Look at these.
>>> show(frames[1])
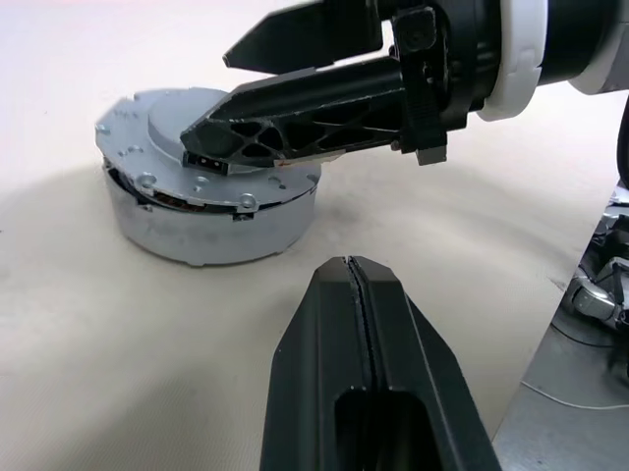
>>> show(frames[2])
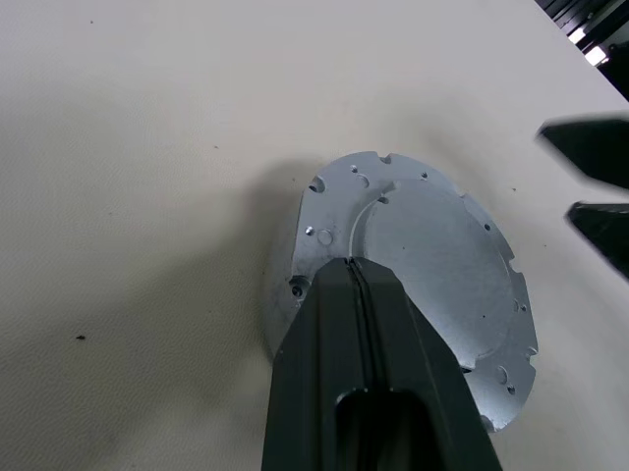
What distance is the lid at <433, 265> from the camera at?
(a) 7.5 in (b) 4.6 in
b
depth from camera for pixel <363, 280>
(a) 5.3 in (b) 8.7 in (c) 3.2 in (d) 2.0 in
c
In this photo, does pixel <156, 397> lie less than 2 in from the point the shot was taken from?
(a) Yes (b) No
b
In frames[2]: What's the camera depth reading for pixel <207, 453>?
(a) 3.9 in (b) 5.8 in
a
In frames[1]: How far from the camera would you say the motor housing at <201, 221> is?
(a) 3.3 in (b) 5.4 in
b
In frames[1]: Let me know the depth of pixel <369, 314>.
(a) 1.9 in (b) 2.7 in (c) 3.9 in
b
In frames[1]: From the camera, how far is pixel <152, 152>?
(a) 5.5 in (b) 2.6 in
a
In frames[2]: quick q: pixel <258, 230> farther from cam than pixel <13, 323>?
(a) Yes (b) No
a
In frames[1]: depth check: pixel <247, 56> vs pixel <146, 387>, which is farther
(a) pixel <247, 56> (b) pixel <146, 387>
a
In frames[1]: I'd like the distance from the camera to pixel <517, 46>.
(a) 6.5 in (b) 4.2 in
b
